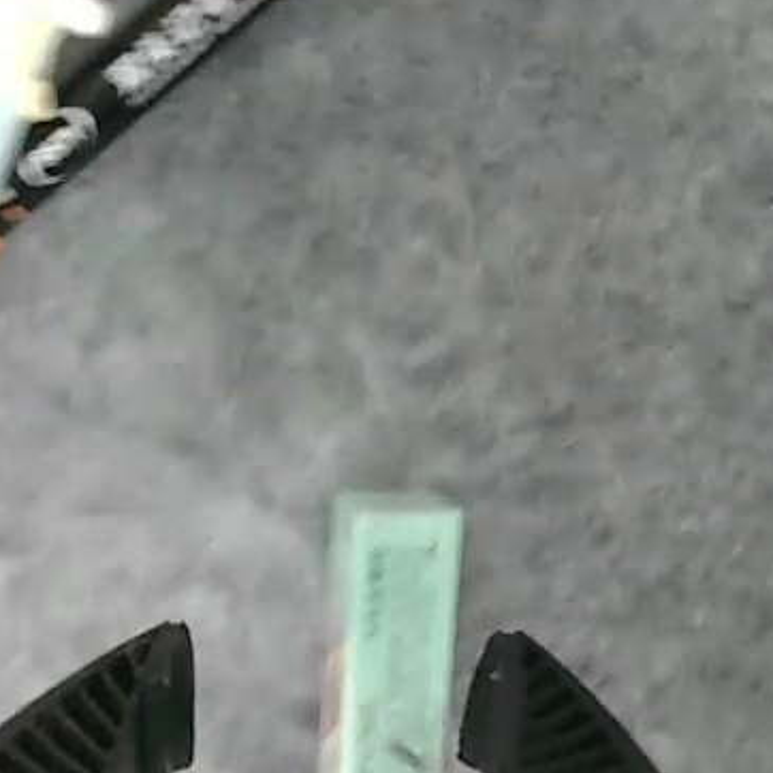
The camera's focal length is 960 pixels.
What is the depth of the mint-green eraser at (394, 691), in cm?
15.8
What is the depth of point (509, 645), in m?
0.123
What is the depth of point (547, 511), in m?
0.157
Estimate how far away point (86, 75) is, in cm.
13.9
